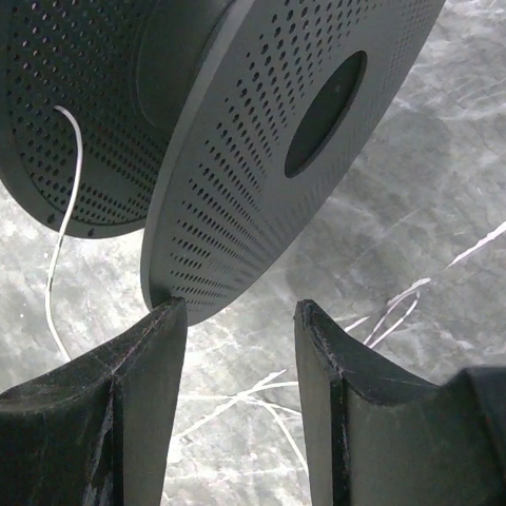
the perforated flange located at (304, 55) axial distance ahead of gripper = 4 centimetres
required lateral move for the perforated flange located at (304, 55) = Right
